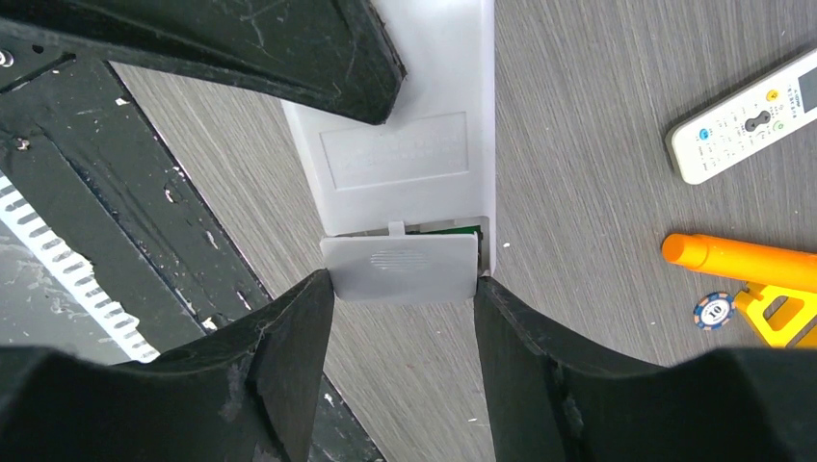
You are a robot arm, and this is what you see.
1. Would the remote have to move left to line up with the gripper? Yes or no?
Yes.
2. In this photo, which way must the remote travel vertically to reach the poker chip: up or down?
Down.
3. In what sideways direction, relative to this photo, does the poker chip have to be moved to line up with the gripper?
Left.
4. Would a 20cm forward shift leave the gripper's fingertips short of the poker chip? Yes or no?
No.
